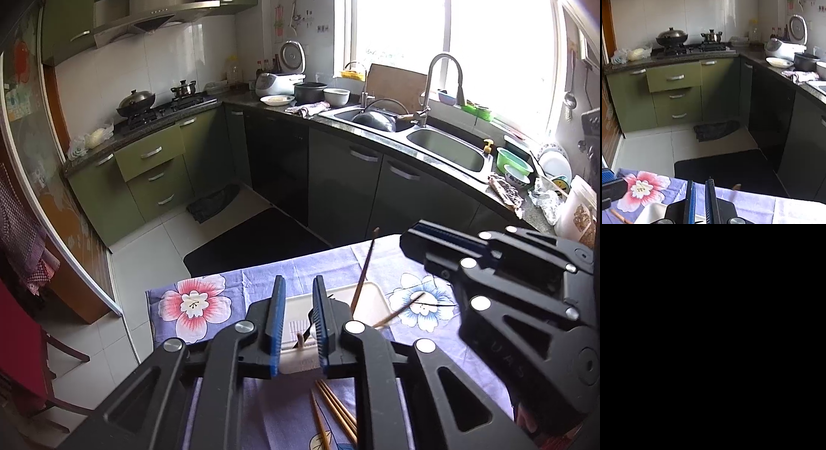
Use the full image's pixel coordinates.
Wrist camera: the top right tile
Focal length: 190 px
What's farther from the viewpoint: the point at <629, 72> or the point at <778, 146>? Use a full sentence.
Ranking the point at <629, 72> and the point at <778, 146> by depth, the farther comes out as the point at <629, 72>.
What's farther from the viewpoint: the point at <618, 42> or the point at <801, 99>? Use a full sentence.
Ranking the point at <618, 42> and the point at <801, 99> by depth, the farther comes out as the point at <618, 42>.
What's farther from the viewpoint: the point at <617, 147> or the point at <693, 7>? Use a full sentence.
Ranking the point at <617, 147> and the point at <693, 7> by depth, the farther comes out as the point at <693, 7>.
Please estimate how far the point at <778, 146> lies from the point at <711, 100>. Use a full sentence.
The Euclidean distance from the point at <778, 146> to the point at <711, 100> measures 0.86 meters.
How far back from the lens is the point at <711, 100>? Use a full sentence.
The distance from the camera to the point at <711, 100> comes out to 1.89 meters.
Not the pixel distance, the real one: how far is the point at <617, 147> from the point at <629, 72>? Use a full sentence.
Measured point to point, the point at <617, 147> and the point at <629, 72> are 0.74 meters apart.
